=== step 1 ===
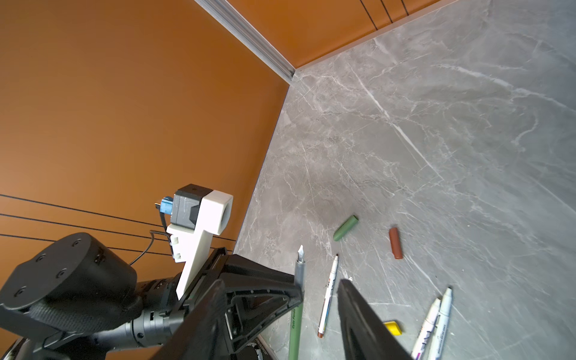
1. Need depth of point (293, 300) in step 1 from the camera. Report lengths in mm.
190mm
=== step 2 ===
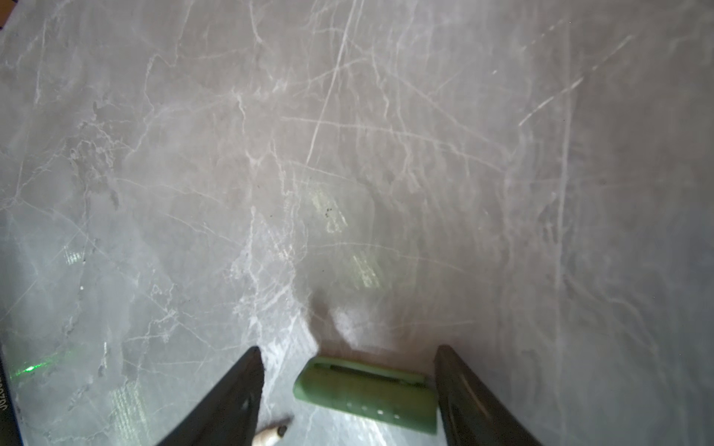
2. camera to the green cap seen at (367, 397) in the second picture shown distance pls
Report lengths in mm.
96mm
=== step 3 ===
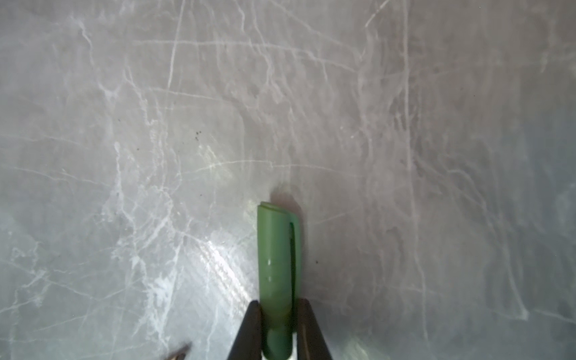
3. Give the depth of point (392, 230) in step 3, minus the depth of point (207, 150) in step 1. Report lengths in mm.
-542mm
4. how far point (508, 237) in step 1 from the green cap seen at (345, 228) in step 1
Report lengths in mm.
201mm
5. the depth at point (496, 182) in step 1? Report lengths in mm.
251mm
